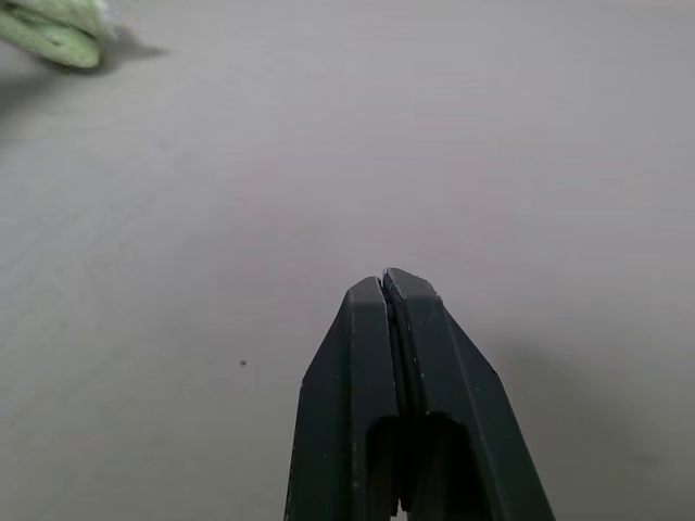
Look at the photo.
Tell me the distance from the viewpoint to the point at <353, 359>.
Looking through the camera, the point at <353, 359> is about 2.6 inches away.
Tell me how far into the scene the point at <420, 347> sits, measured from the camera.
The distance between the lens and the point at <420, 347> is 2.6 inches.
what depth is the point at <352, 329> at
Seen from the camera, the point at <352, 329> lies at a depth of 2.8 inches.
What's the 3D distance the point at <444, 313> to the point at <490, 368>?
Between the point at <444, 313> and the point at <490, 368>, the distance is 0.5 inches.
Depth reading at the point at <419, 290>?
Measured from the camera, the point at <419, 290> is 3.1 inches away.
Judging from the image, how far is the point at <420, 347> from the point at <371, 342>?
The Euclidean distance from the point at <420, 347> to the point at <371, 342> measures 0.3 inches.
